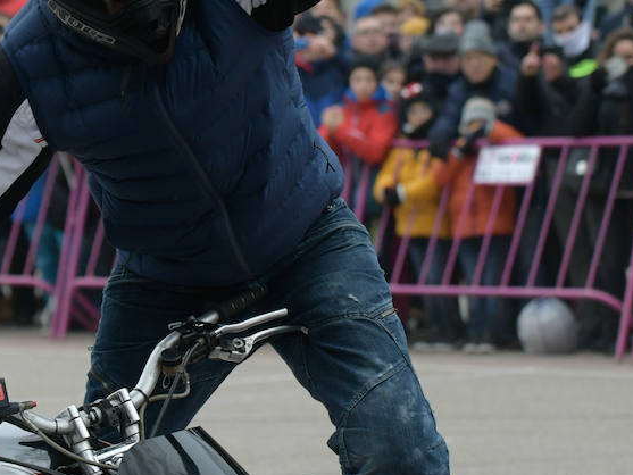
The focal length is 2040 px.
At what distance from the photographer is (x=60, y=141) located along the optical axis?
14.2ft

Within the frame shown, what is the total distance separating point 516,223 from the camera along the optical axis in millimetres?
12850

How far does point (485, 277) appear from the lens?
13.0 metres

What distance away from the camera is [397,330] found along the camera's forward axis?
436 cm

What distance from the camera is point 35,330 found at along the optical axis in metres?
15.1

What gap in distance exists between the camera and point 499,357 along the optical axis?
12803 mm

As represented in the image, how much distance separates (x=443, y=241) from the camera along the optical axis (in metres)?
13.2

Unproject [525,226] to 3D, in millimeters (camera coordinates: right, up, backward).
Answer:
(1314, 68, -12835)

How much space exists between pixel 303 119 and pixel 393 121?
29.3 feet

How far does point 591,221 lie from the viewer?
12623 millimetres

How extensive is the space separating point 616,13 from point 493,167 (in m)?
2.04

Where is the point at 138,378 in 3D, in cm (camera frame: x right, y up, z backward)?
(-39, -31, -450)

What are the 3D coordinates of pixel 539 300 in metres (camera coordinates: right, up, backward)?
(1.40, -0.40, -12.86)

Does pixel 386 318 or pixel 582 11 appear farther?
pixel 582 11

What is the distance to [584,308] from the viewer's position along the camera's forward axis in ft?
42.0

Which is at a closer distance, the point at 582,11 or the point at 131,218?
the point at 131,218

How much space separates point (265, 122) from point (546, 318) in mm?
8560

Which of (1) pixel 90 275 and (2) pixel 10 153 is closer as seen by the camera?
(2) pixel 10 153

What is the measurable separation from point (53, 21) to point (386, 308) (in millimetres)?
933

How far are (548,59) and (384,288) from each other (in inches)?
348

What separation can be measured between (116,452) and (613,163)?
358 inches
